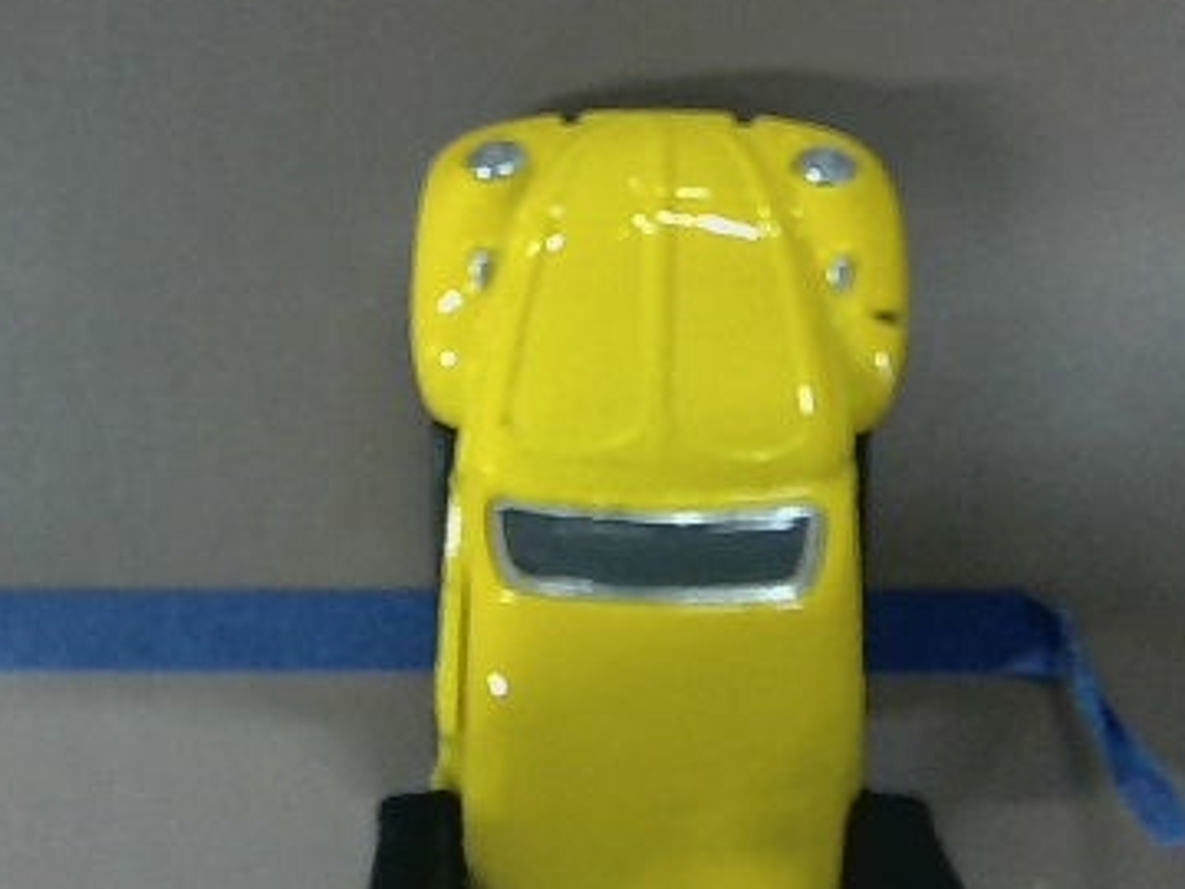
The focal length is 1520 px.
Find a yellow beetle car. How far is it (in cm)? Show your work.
Location: (659, 294)
Endpoints: (442, 609), (857, 609)
Size in the image = 857 - 442 = 415 px
Actual size ≈ 3.8 cm
Depth = focal length * actual size / size in the image = 1520 * 3.8 / 415 = 13.9 cm
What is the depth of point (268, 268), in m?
0.168
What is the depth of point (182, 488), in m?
0.173
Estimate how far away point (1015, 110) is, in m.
0.163
